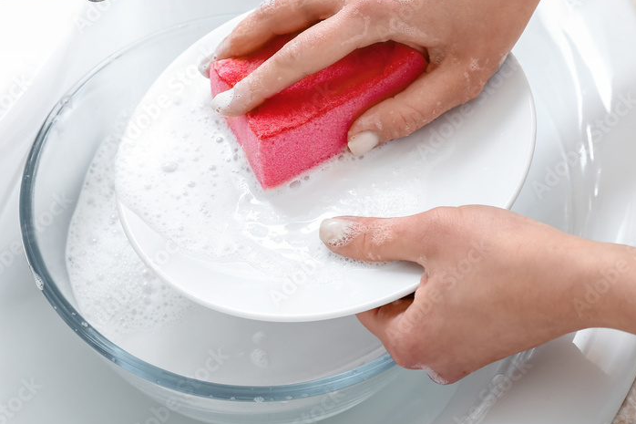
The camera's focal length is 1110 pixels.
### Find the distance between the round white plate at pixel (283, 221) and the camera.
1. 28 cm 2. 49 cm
2. 49 cm

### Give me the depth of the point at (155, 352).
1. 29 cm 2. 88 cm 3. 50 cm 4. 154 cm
3. 50 cm

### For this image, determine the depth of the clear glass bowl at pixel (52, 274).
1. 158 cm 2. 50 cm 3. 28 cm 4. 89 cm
2. 50 cm

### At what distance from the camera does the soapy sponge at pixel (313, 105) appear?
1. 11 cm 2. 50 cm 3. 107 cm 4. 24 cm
2. 50 cm

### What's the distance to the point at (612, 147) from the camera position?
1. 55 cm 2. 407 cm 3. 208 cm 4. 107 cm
1. 55 cm

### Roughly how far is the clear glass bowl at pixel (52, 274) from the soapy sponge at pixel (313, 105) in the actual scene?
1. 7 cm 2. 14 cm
2. 14 cm

